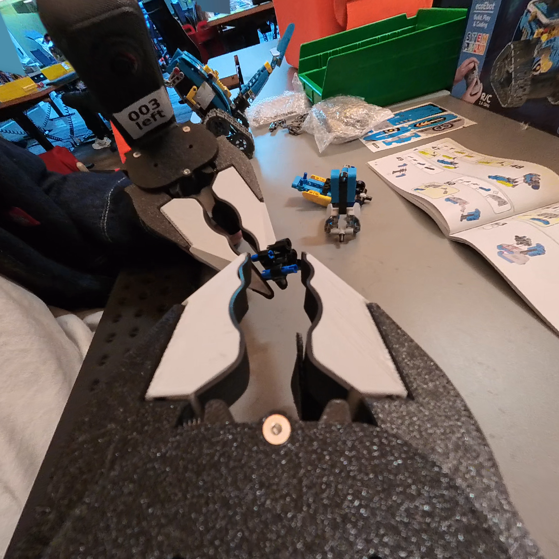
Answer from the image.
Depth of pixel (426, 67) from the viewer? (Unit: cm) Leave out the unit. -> 44.2
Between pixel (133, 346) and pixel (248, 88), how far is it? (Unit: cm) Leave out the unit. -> 46.5
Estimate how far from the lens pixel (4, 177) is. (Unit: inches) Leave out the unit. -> 7.9
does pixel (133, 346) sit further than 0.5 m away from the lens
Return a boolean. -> False
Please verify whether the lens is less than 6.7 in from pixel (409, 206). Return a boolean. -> False
